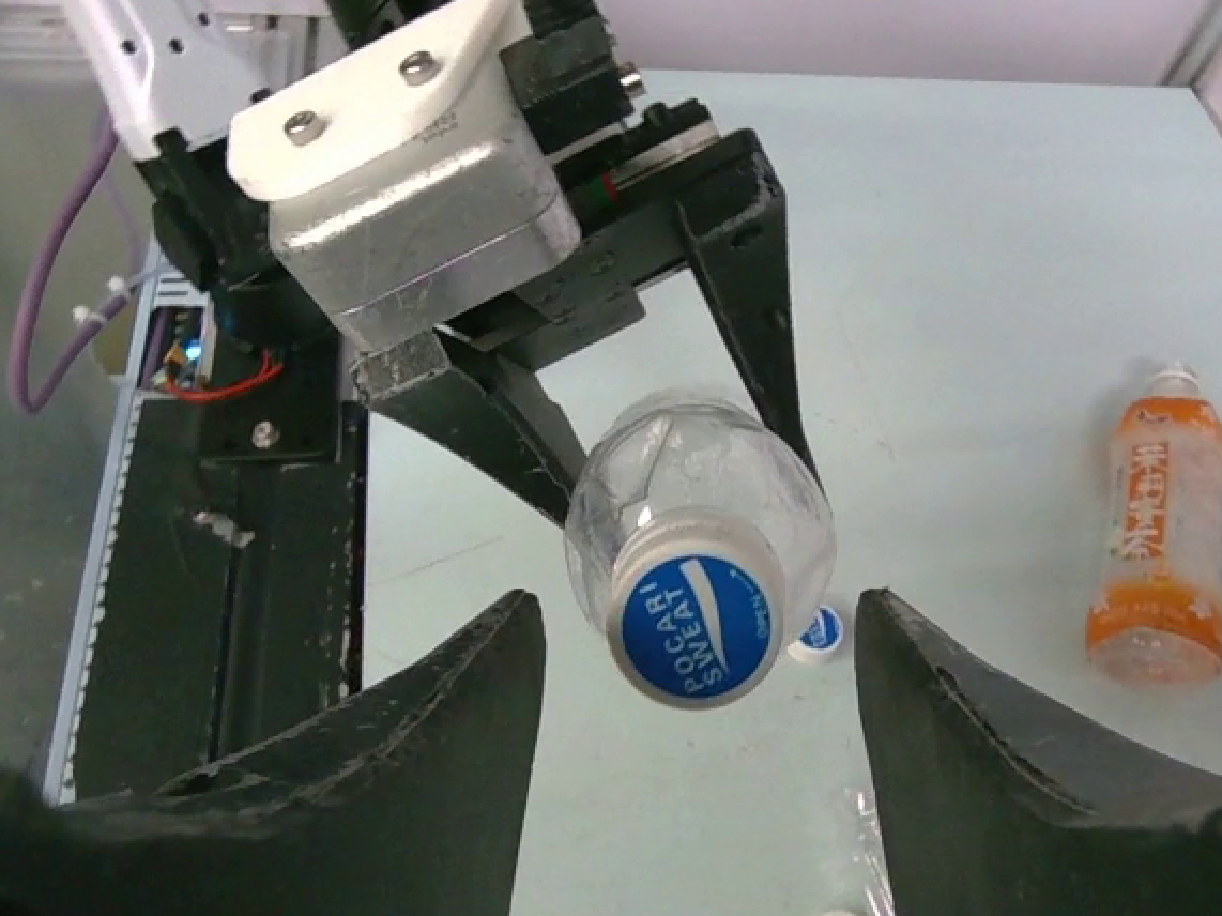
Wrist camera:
Operator: In 'the orange bottle located at column 1156, row 611 is ___ the camera than the white cap located at column 696, row 570', which phrase, farther from or closer to, would make the sentence right?
Robot: Farther from.
Operator: With fake shallow focus locked on the nearest part of the scene, which of the white cap located at column 696, row 570 or the orange bottle located at column 1156, row 611 would look softer?
Robot: The orange bottle.
Operator: Working left-to-right across the frame, which of the white cap located at column 696, row 570 and the orange bottle located at column 1156, row 611 gets handled last, the white cap located at column 696, row 570 or the orange bottle located at column 1156, row 611?
Robot: The orange bottle.
Operator: If you stuck a marker halfway between the orange bottle located at column 1156, row 611 and the white cap located at column 696, row 570, which side of the marker would the white cap located at column 696, row 570 be on, left or right?
Robot: Left.
